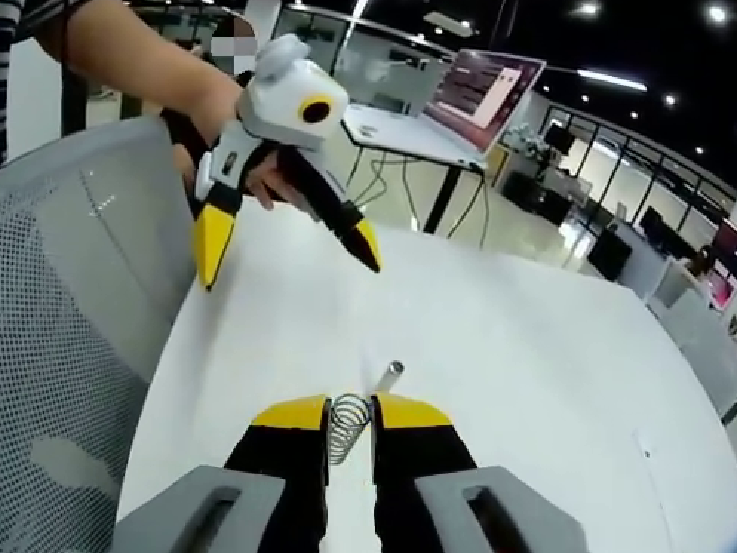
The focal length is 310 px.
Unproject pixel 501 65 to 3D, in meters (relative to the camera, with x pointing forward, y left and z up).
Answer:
(0.507, -0.292, 0.432)

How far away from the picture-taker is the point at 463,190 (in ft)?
12.21

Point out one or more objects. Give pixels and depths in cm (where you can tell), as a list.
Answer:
- spring (346, 421)
- pin (387, 377): 22.0 cm
- grey mesh chair (18, 356)

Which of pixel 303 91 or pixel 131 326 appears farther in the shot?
pixel 131 326

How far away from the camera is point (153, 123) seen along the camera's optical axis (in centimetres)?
23.0

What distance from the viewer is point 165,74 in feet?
0.62

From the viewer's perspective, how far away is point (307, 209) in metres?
0.29

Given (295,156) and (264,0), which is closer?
(295,156)

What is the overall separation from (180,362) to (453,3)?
18.136ft

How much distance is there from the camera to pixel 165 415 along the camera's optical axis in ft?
0.58

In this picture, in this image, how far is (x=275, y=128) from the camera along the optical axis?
21.0 cm

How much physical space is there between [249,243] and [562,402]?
1.489ft

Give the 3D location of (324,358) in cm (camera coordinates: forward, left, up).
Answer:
(28.1, 4.0, -7.5)

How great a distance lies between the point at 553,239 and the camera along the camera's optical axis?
3.76 m

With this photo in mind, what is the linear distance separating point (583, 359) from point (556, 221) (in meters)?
4.72

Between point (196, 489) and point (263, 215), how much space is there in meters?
0.44

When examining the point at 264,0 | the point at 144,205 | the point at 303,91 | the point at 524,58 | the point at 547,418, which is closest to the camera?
the point at 303,91

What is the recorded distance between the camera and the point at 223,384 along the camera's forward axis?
0.725ft
